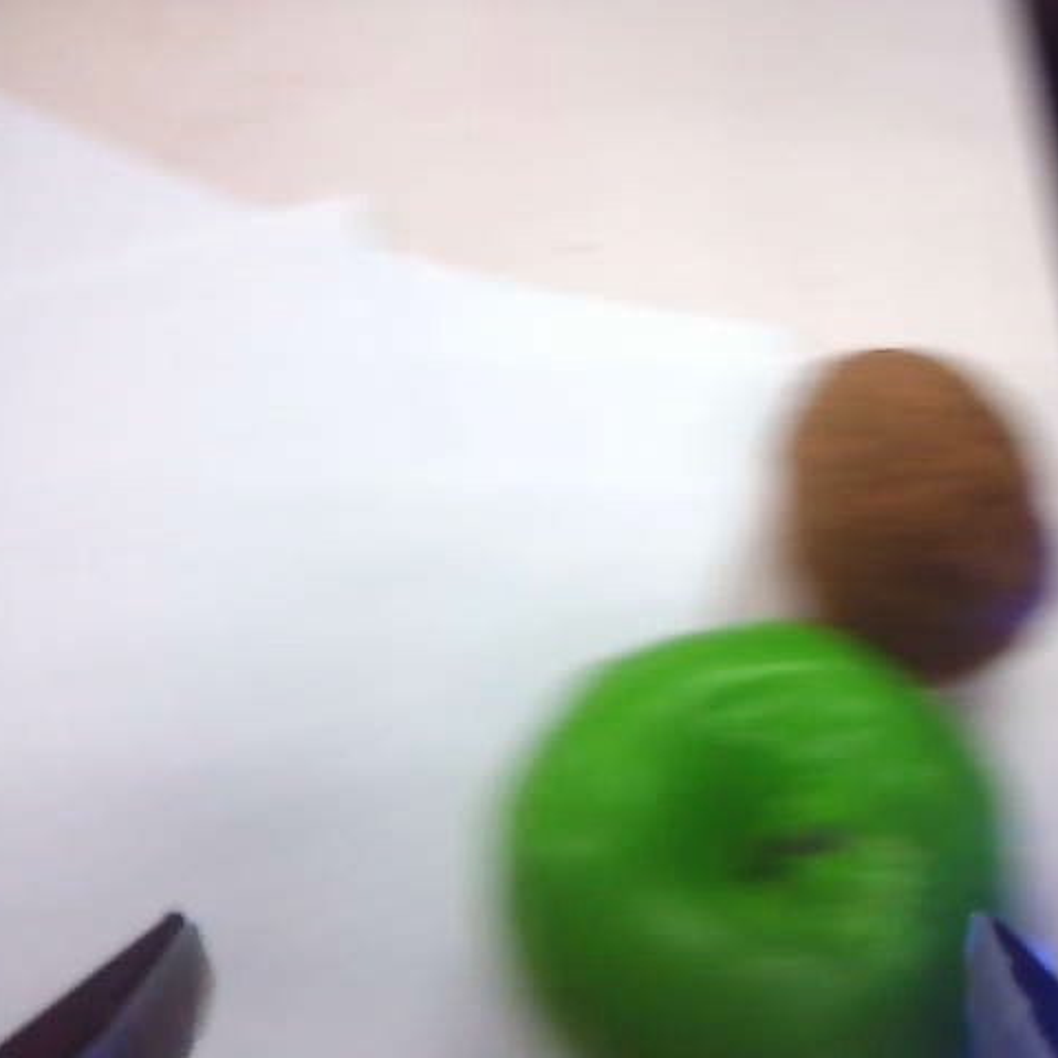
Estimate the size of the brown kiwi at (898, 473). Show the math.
Actual size ~ 6.3 cm
Edges: (868, 351), (950, 678)
Size in the image = sqrt((950 - 868)**2 + (678 - 351)**2) = 337 px
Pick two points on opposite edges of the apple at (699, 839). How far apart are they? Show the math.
Actual size ~ 6.6 cm
Edges: (503, 839), (992, 839)
Size in the image = 992 - 503 = 489 px
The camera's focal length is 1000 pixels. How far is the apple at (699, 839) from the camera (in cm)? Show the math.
Distance = focal length * actual size / size in the image = 1000 * 6.6 / 489 = 13.5 cm
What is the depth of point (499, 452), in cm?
24.5
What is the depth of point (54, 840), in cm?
20.3
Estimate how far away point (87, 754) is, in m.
0.211
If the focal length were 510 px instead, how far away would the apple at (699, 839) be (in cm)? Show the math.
Distance = focal length * actual size / size in the image = 510 * 6.6 / 489 = 6.9 cm
